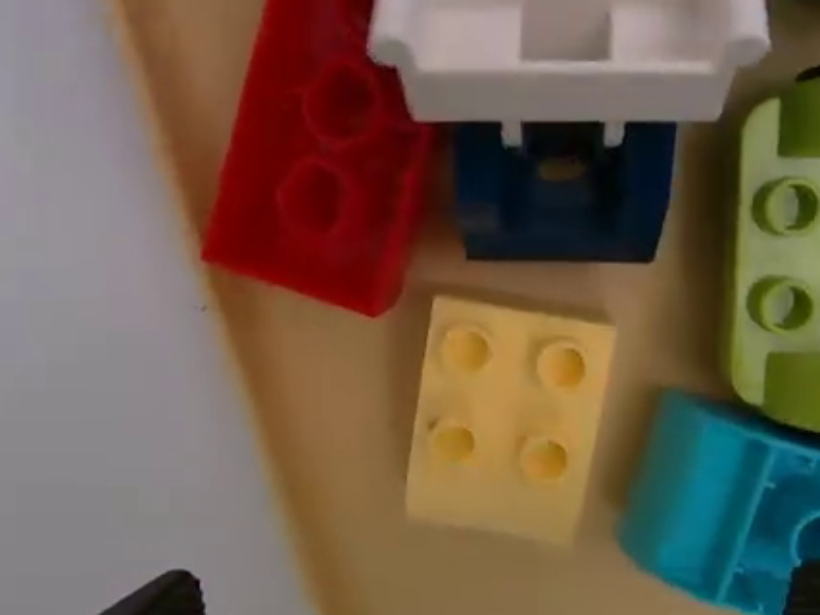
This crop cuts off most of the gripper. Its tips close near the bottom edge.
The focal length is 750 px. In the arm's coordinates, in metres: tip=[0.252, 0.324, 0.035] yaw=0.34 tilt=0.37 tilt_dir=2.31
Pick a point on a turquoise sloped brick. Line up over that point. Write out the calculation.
Turquoise sloped brick: pixel (803, 510)
Where the gripper would land: (527, 507)
Error right in the image: about 0.045 m
Error up in the image: about 0.002 m
Image right, in the arm's axes = (cos(yaw), sin(yaw)) = (cos(0.34), sin(0.34)) = (0.943, 0.333)
Image up, in the arm's axes = (-sin(yaw), cos(yaw)) = (-0.333, 0.943)
Move = error right * image right + error up * image up = 0.045 * (0.943, 0.333) + 0.002 * (-0.333, 0.943) = (0.042, 0.017) m
Target = tip + move = (0.252, 0.324) + (0.042, 0.017) = (0.294, 0.341) m
Distance to move = sqrt(0.042^2 + 0.017^2) = 0.045 m
Already lined up (within 0.02 m)? 0.045 >= 0.02, so no
